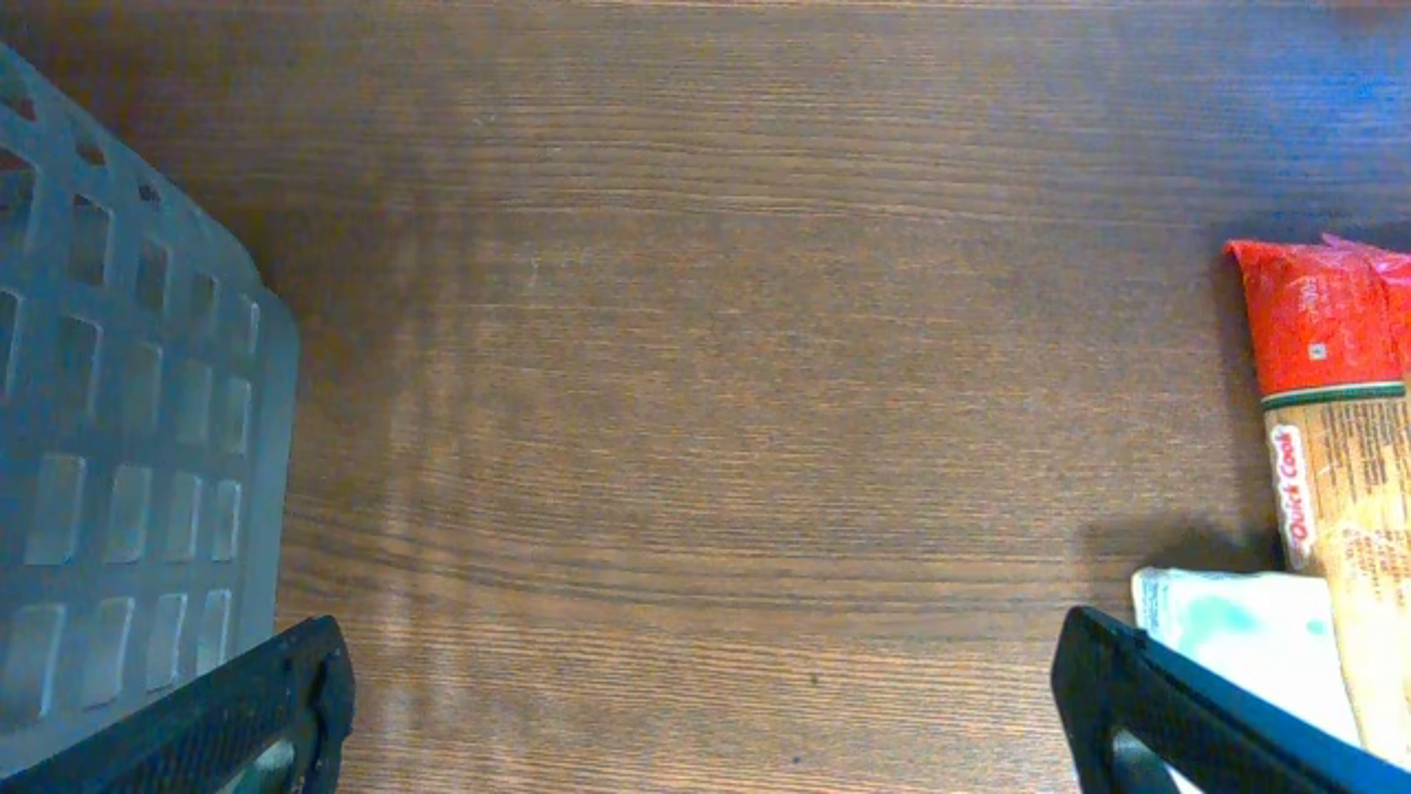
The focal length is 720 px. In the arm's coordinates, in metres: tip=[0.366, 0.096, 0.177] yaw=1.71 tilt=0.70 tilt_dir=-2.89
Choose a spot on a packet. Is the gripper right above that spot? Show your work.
Packet: at (1235, 629)
Where the gripper would land: (749, 601)
Offset right in the picture ≈ 0.164 m
Offset up in the picture ≈ -0.006 m
Picture right, in the arm's axes = (cos(yaw), sin(yaw)) = (cos(1.71), sin(1.71)) = (-0.139, 0.990)
Picture up, in the arm's axes = (-sin(yaw), cos(yaw)) = (-0.990, -0.139)
Move = offset right × picture right + offset up × picture up = 0.164 × (-0.139, 0.990) + (-0.006) × (-0.990, -0.139) = (-0.017, 0.163) m
Goal = tip + move = (0.366, 0.096) + (-0.017, 0.163) = (0.349, 0.259) m
Length of the move = √((-0.017)² + 0.163²) = 0.164 m
Lined up (within 0.02 m)? 0.164 ≥ 0.02, so no
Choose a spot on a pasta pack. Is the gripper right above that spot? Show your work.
Pasta pack: at (1334, 376)
Where the gripper would land: (749, 601)
Offset right in the picture ≈ 0.211 m
Offset up in the picture ≈ 0.082 m
Picture right, in the arm's axes = (cos(yaw), sin(yaw)) = (cos(1.71), sin(1.71)) = (-0.139, 0.990)
Picture up, in the arm's axes = (-sin(yaw), cos(yaw)) = (-0.990, -0.139)
Move = offset right × picture right + offset up × picture up = 0.211 × (-0.139, 0.990) + 0.082 × (-0.990, -0.139) = (-0.111, 0.197) m
Goal = tip + move = (0.366, 0.096) + (-0.111, 0.197) = (0.255, 0.293) m
Length of the move = √((-0.111)² + 0.197²) = 0.226 m
Lined up (within 0.02 m)? 0.226 ≥ 0.02, so no
